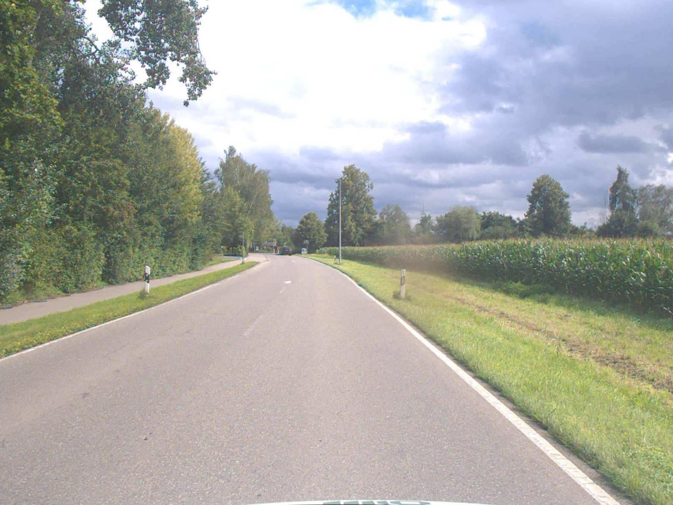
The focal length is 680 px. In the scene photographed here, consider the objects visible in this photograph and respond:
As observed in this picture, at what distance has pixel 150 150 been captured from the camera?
40332 mm

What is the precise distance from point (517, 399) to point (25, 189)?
58.8 ft

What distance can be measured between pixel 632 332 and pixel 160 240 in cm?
3021

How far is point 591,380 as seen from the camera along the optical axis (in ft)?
28.1

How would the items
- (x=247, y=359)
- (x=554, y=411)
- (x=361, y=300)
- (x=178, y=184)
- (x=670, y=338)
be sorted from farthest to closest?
1. (x=178, y=184)
2. (x=361, y=300)
3. (x=670, y=338)
4. (x=247, y=359)
5. (x=554, y=411)

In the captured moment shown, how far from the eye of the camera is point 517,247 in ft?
99.0

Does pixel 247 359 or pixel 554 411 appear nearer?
pixel 554 411

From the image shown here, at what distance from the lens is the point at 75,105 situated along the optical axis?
27688 millimetres

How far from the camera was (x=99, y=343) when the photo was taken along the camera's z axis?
36.1 ft

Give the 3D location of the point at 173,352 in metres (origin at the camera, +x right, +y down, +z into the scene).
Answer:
(-2.36, 1.39, 9.90)

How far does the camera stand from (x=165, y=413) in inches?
250

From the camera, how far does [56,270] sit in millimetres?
26021

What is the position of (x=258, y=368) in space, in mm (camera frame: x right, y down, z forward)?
(-1005, 1414, 8703)

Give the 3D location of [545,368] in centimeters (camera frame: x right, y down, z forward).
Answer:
(279, 146, 904)

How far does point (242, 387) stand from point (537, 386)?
323 centimetres

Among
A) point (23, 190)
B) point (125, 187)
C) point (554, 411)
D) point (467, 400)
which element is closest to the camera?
point (554, 411)

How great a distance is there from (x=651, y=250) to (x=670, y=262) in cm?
113

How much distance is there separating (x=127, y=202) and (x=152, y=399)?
24.2m

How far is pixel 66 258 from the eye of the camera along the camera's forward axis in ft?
89.2

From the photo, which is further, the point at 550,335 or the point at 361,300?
the point at 361,300

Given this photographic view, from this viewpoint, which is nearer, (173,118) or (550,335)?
(550,335)

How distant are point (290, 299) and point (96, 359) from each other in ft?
37.7

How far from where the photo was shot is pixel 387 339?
11739 mm
